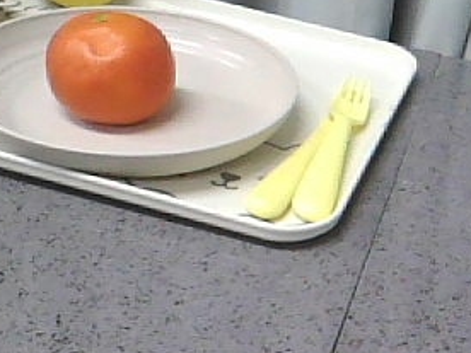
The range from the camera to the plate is 21 inches.
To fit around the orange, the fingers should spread 3 inches.
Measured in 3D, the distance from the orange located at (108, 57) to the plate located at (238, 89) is 4 inches.
